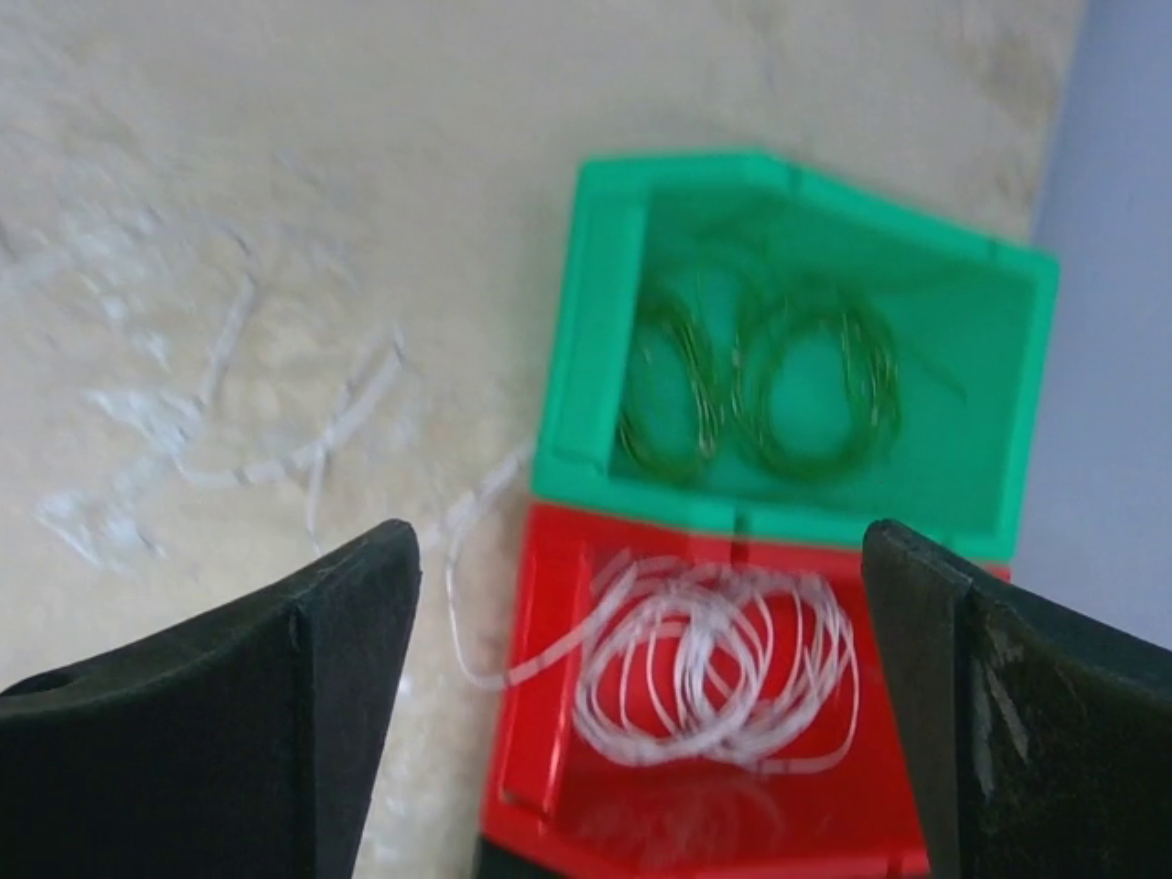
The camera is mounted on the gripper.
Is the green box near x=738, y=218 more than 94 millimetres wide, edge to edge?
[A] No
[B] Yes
[B]

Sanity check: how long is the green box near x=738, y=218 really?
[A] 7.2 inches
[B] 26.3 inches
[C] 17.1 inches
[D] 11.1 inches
[A]

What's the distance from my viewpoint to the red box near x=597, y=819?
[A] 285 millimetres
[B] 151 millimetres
[A]

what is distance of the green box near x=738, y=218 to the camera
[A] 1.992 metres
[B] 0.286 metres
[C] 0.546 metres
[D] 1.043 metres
[B]

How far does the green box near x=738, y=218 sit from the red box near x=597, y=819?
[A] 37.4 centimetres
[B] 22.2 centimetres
[B]

